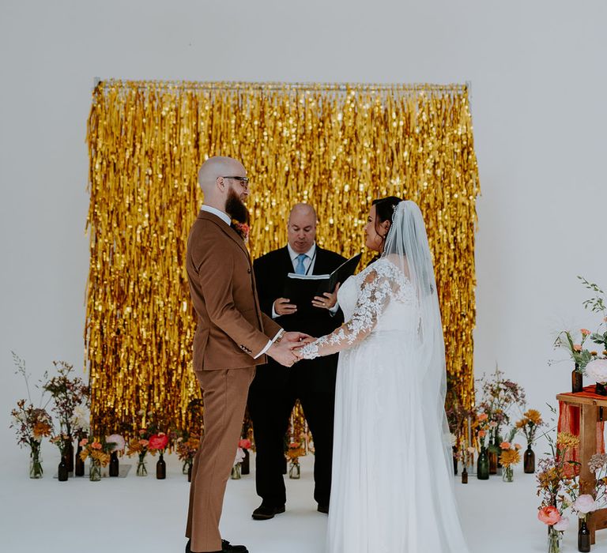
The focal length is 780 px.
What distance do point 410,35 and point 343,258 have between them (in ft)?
8.02

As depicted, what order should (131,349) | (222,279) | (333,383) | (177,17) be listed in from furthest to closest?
(177,17)
(131,349)
(333,383)
(222,279)

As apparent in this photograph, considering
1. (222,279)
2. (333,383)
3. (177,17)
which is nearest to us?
(222,279)

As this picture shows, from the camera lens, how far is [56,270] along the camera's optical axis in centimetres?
592

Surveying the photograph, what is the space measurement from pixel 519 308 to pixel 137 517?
3323 mm

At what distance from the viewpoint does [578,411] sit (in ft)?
12.0

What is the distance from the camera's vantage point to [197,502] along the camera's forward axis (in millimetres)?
3180

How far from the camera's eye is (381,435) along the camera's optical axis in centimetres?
317

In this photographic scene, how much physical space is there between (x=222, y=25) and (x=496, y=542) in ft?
13.4

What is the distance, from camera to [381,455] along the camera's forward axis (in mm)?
3154

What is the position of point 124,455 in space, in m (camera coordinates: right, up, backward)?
(-1.18, -1.18, -5.15)

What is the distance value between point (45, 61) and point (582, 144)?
4094 mm

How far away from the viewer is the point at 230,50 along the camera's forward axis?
19.0 ft

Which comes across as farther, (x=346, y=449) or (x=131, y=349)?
(x=131, y=349)

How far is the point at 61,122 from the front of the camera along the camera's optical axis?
5.86 metres

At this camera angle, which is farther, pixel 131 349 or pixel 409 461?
pixel 131 349

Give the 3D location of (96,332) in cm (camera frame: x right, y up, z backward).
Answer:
(-125, -34, -470)

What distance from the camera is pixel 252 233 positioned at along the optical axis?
478 centimetres

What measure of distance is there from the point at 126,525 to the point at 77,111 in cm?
332

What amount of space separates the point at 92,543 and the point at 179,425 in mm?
1302

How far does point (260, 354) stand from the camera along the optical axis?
3.20 metres

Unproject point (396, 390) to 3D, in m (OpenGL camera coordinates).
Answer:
(0.38, -0.47, -3.19)

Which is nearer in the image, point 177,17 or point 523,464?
point 523,464
